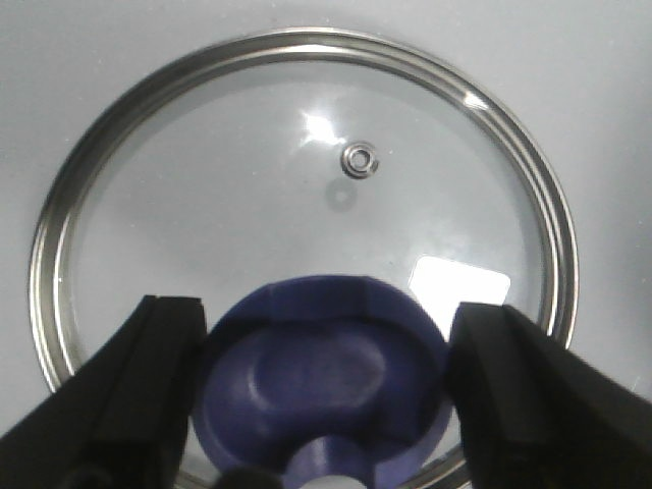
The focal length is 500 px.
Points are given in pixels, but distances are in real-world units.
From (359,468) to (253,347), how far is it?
32 mm

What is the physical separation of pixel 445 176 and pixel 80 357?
13.6 cm

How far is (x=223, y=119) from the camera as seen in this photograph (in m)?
0.156

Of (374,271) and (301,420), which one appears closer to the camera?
(301,420)

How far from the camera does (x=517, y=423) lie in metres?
0.079

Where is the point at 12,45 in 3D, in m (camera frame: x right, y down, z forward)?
(-0.092, -0.052, 0.148)

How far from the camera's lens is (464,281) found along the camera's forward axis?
174mm

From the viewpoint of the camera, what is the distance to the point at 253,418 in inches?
4.07

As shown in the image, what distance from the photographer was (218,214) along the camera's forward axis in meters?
0.163

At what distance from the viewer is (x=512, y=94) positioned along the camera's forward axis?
161 millimetres

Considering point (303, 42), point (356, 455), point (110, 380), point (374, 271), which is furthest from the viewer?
point (374, 271)

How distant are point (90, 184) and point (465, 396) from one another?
125 mm

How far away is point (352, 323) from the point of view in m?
0.106

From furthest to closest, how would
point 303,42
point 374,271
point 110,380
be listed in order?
point 374,271 → point 303,42 → point 110,380

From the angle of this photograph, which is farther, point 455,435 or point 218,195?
point 455,435

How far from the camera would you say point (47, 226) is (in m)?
0.155

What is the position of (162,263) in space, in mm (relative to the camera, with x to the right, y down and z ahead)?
(-54, 14, 165)

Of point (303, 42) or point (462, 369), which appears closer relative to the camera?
point (462, 369)

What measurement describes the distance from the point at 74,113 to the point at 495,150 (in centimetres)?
13.2

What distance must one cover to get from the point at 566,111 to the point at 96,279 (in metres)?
0.163

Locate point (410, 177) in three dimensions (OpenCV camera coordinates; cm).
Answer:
(2.7, -1.4, 16.4)

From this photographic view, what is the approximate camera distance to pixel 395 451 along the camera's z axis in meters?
0.105

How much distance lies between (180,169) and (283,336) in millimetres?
77
